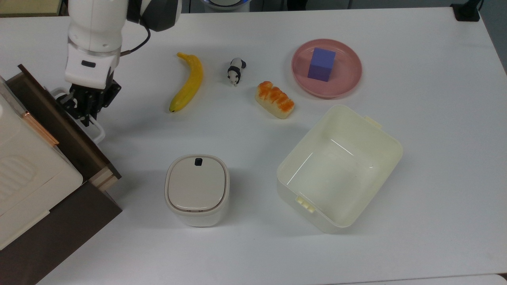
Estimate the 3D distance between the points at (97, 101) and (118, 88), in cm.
5.2
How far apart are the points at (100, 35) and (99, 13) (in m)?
0.041
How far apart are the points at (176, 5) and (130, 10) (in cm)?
8.1
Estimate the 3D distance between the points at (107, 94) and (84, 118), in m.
0.070
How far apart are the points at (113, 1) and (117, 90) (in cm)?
25.2
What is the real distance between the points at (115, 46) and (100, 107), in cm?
19.4
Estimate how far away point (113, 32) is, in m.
0.576
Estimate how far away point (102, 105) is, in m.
0.757
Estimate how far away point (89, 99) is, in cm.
69.1
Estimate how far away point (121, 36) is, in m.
0.617
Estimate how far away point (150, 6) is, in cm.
61.8
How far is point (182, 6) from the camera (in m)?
0.656
